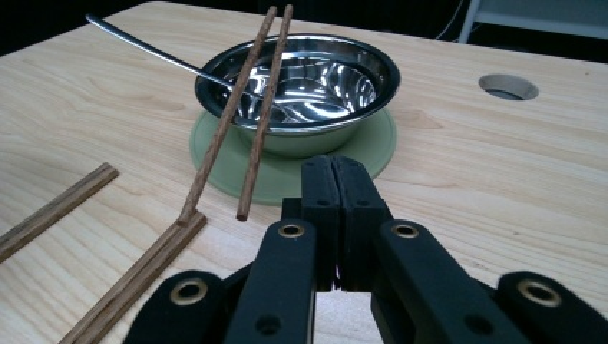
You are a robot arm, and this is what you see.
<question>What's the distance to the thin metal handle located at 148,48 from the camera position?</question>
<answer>19.8 centimetres</answer>
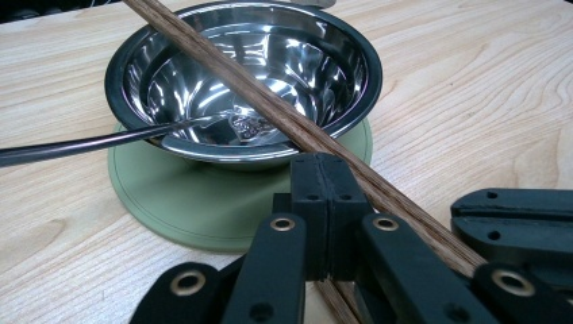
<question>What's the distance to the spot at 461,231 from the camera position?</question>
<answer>8.1 centimetres</answer>
